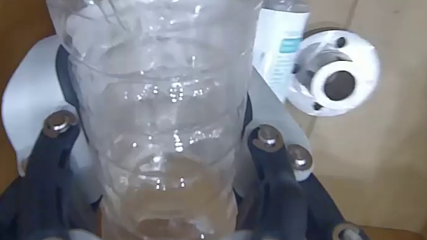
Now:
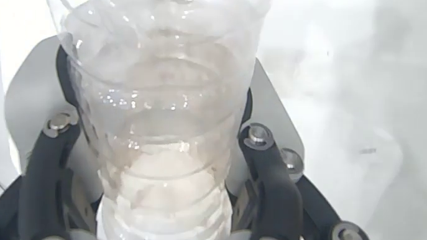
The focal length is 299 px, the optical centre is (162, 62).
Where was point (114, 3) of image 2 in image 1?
moved
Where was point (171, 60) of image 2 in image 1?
moved
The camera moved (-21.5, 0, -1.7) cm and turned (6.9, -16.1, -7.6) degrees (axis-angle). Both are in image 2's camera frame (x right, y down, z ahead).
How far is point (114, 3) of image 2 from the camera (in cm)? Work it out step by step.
In image 1: it moved, so can't triangulate
Estimated depth ~ 7.3 cm
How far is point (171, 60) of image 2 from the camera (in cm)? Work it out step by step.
In image 1: it moved, so can't triangulate
Estimated depth ~ 7.6 cm
